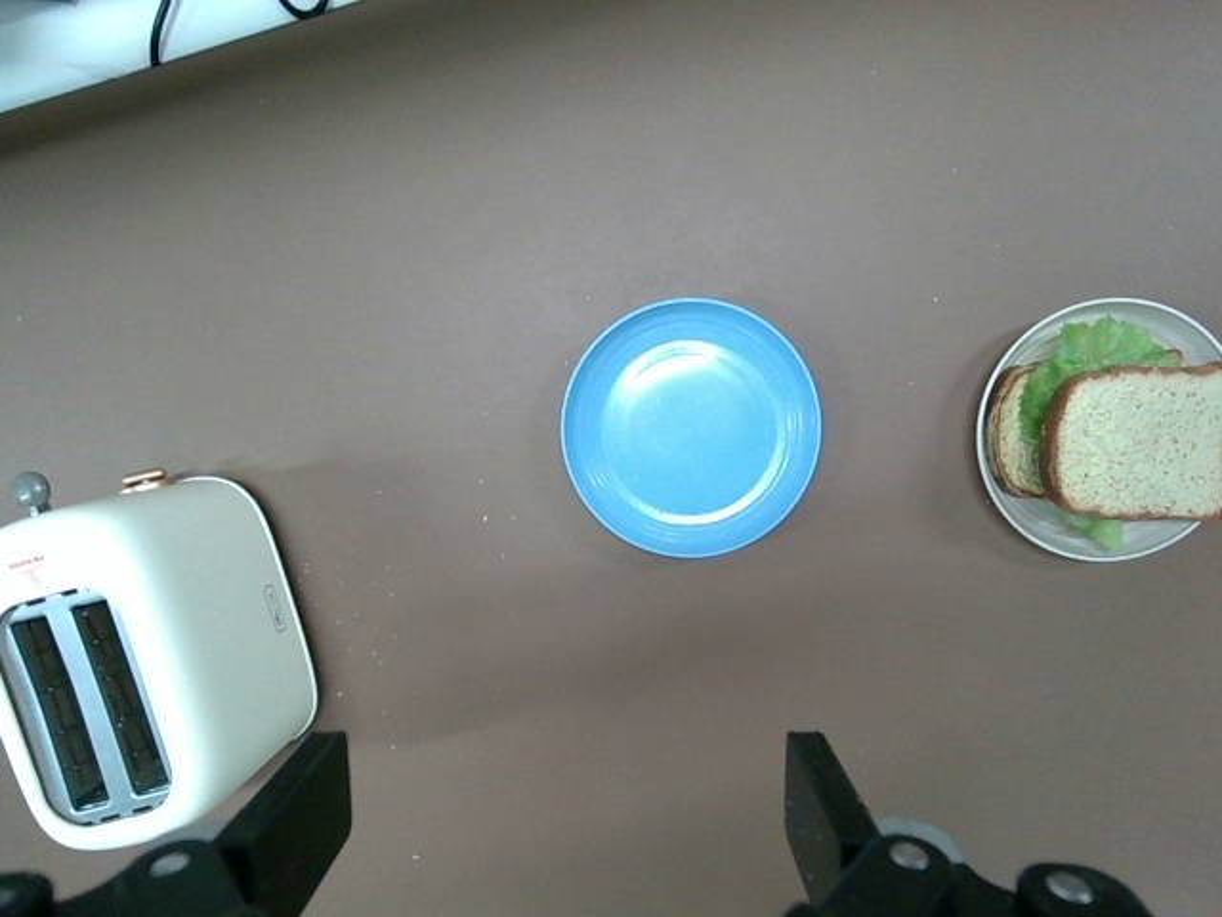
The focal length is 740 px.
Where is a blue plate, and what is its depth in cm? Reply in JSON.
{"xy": [690, 419], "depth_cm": 58.5}
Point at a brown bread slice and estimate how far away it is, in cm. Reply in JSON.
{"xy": [1131, 444], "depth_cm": 52.7}
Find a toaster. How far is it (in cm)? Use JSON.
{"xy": [159, 679], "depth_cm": 46.0}
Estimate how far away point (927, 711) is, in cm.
60.5
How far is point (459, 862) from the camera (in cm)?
63.6
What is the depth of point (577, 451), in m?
0.580
